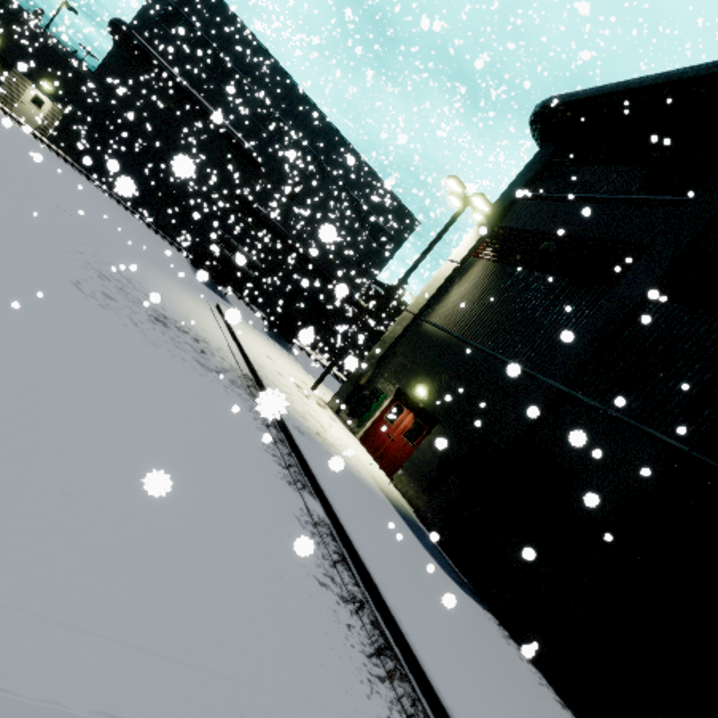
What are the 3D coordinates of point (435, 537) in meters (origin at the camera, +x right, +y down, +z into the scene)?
(1.34, 3.18, 8.80)

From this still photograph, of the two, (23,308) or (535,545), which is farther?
(535,545)

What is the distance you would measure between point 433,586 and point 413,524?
340 centimetres

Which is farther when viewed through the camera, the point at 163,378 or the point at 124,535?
the point at 163,378

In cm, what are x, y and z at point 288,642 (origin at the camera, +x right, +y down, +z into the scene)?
(-67, 272, 463)

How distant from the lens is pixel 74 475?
14.9ft

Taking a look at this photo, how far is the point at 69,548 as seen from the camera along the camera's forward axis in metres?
3.69

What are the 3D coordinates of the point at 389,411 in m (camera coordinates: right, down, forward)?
(1.04, 1.89, 17.71)

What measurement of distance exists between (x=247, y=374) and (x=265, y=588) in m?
9.99

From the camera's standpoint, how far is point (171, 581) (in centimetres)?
418

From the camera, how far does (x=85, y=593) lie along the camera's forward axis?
341cm

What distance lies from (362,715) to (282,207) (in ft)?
136

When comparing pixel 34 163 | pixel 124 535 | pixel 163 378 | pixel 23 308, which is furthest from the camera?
pixel 34 163

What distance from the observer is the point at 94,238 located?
16.8 meters

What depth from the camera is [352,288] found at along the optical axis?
1829 inches

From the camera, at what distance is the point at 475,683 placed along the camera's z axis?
6.26 m

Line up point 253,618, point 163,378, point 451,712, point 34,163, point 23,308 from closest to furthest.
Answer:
point 253,618 → point 451,712 → point 23,308 → point 163,378 → point 34,163

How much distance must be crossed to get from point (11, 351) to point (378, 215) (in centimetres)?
4171

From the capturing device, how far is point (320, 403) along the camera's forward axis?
1939 centimetres

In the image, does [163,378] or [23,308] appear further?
[163,378]

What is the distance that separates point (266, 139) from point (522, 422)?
34969 millimetres

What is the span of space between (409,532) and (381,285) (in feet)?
162

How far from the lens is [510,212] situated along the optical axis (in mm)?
19674
